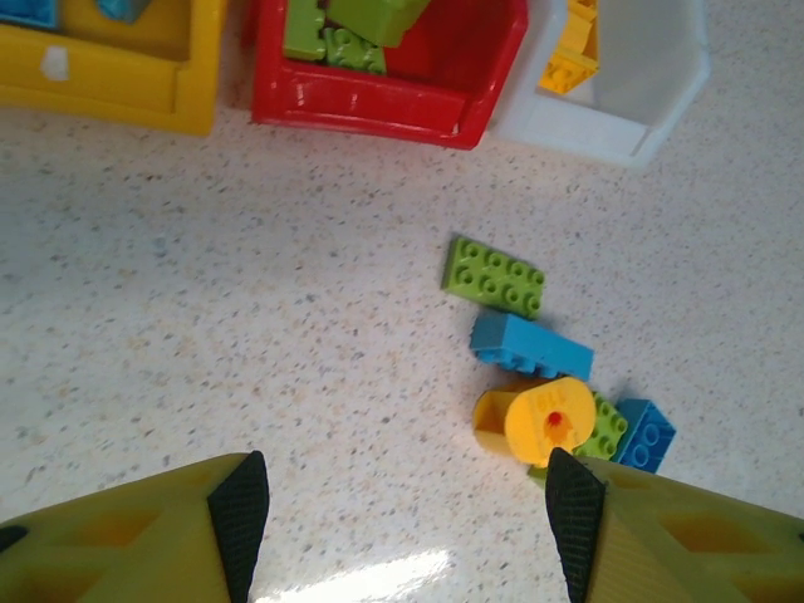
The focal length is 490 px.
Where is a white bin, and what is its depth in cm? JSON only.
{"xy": [635, 38], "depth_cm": 31.8}
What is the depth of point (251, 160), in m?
0.24
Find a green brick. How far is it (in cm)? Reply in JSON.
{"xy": [481, 275], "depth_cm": 28.0}
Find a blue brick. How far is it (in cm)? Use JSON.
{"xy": [506, 339], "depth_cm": 25.6}
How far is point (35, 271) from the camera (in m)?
0.20
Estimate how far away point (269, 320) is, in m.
0.24
